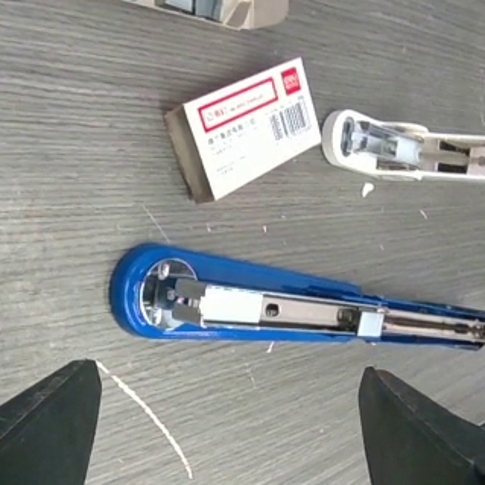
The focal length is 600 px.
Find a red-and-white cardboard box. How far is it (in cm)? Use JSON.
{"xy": [247, 128], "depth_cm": 23.6}
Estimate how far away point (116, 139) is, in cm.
21.6
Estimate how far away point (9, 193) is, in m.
0.19
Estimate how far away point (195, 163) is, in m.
0.23
